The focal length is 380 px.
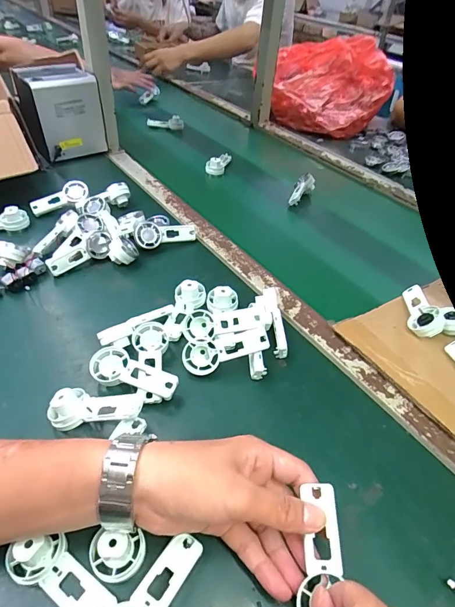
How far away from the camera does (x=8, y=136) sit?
0.61 m

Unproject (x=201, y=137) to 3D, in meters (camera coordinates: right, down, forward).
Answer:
(-0.072, -0.452, 1.040)

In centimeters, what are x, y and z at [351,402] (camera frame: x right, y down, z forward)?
(13.2, 10.5, 40.5)

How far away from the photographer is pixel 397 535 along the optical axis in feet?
1.03

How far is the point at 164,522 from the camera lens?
258mm

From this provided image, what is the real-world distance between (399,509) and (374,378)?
0.449 ft

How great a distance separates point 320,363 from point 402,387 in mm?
89

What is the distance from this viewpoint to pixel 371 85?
40.95 inches

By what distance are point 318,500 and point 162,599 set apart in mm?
126

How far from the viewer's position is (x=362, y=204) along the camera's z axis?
828mm

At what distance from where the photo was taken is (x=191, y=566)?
28.1 centimetres

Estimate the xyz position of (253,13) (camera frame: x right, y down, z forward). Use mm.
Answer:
(97, -1091, 1434)

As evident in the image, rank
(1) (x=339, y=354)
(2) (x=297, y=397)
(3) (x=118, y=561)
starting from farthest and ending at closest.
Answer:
1. (1) (x=339, y=354)
2. (2) (x=297, y=397)
3. (3) (x=118, y=561)

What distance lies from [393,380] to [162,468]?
0.28 m

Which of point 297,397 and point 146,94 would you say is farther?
point 146,94

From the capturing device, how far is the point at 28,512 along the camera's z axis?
25.4cm

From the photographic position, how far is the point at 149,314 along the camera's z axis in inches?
17.53

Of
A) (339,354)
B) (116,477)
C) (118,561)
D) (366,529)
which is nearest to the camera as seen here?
(116,477)

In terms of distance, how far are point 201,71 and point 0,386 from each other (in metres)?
1.56

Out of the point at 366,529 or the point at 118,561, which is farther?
the point at 366,529

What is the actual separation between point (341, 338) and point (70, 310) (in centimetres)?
34.0

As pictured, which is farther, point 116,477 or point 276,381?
point 276,381

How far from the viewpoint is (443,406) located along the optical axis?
39.4 cm
